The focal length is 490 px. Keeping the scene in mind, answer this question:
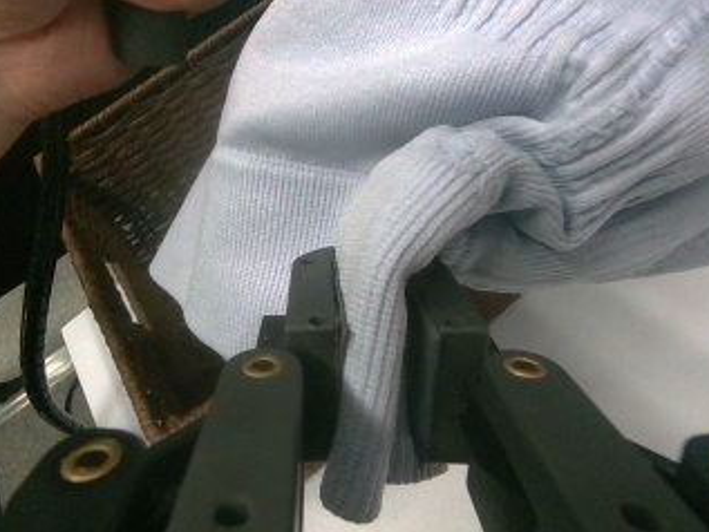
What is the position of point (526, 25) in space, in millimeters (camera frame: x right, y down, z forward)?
(34, -48, 100)

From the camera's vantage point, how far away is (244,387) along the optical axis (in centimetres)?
6.5

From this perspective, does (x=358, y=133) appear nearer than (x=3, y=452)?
Yes

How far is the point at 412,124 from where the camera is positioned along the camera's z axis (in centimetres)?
10.4

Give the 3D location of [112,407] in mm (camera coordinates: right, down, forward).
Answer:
(-175, 103, 339)

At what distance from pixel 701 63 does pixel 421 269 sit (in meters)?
0.066

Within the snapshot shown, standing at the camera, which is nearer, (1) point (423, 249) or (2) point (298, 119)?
(1) point (423, 249)

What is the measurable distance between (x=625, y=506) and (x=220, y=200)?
0.352ft

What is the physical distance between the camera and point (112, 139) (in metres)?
0.349

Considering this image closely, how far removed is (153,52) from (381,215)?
10.7cm

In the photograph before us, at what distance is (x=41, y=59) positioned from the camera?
0.457 ft

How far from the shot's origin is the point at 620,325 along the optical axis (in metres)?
0.284

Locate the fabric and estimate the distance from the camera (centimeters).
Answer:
(381, 334), 8.2 centimeters

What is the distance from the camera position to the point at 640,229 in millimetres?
117

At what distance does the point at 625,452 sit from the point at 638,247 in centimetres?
7.8

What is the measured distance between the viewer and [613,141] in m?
0.096

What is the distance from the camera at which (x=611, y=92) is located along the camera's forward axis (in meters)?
0.097

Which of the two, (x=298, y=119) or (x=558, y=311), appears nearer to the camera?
(x=298, y=119)
